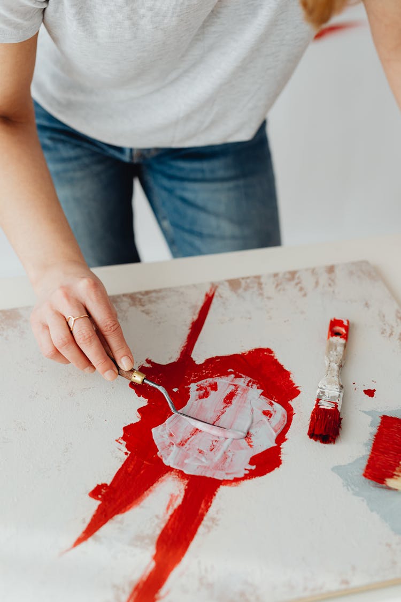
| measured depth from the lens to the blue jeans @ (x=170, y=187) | 54 inches |
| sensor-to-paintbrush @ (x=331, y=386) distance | 38 inches |
